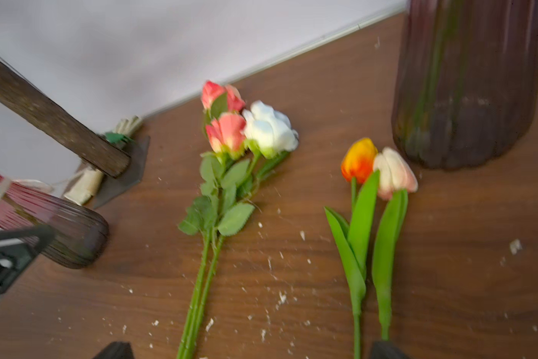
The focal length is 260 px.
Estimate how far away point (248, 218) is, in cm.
34.5
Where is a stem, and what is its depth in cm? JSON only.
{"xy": [358, 347], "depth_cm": 21.0}
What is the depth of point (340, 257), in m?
0.26
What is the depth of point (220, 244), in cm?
34.1
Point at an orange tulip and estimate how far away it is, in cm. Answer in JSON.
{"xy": [356, 167], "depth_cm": 26.7}
